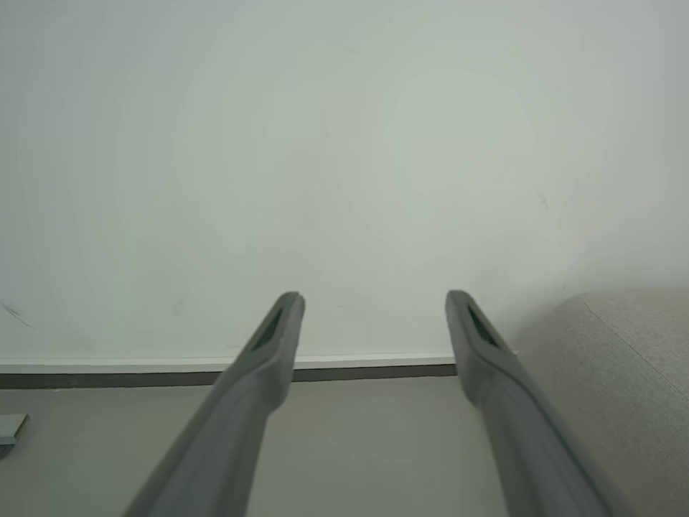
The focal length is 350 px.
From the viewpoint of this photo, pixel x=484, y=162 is 574 mm away.
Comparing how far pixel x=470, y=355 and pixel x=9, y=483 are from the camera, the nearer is pixel x=470, y=355.
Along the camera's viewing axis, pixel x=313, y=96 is 495 mm out.
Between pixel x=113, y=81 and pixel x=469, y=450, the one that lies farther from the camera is pixel x=469, y=450.
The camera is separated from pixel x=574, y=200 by 633 mm.
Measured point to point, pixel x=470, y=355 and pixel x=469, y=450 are 708 mm apart.
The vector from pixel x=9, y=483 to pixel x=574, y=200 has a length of 1052 mm.
